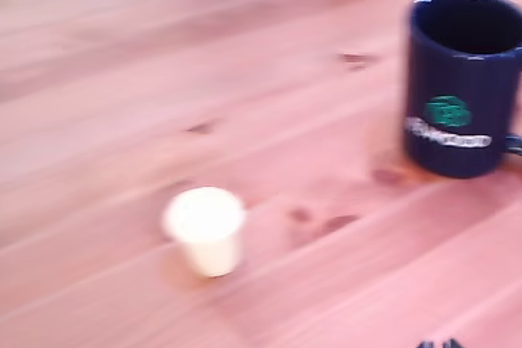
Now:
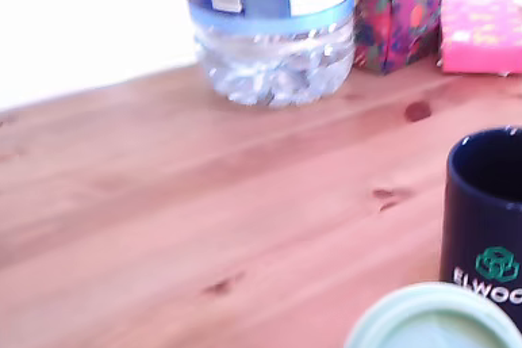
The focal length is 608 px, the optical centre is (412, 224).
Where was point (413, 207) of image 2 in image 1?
[379, 70]
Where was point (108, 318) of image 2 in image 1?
[100, 150]
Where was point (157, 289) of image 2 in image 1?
[143, 128]
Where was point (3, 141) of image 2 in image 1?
out of view
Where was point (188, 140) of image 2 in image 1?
out of view
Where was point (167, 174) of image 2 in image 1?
[144, 29]
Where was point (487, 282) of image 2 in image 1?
[440, 128]
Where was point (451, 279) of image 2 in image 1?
[409, 128]
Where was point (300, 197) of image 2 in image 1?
[273, 56]
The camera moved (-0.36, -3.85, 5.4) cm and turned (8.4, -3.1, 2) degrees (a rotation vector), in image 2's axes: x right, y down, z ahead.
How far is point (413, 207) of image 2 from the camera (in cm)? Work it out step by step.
In image 1: (379, 70)
Lens distortion: small
Without the rotation = (379, 70) rotated by (-8.4, 3.1, -2) degrees = (409, 163)
Shift in y = 163 - 207 = -44 px
Pixels from centre = 163 - 224 = -61 px
Depth = (focal length * move down - pixels from centre * move ahead) / shift = (608 * (-3.85) - (-61) * 5.4) / (-44) = (-2340.8 - (-329.4)) / (-44) = -2011.4 / (-44) = 45.7 cm
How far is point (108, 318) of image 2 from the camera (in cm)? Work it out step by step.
In image 1: (100, 150)
Lens distortion: small
Without the rotation = (100, 150) rotated by (-8.4, 3.1, -2) degrees = (141, 250)
Shift in y = 250 - 318 = -68 px
Pixels from centre = 250 - 224 = 26 px
Depth = (focal length * move down - pixels from centre * move ahead) / shift = (608 * (-3.85) - 26 * 5.4) / (-68) = (-2340.8 - 140.4) / (-68) = -2481.2 / (-68) = 36.5 cm
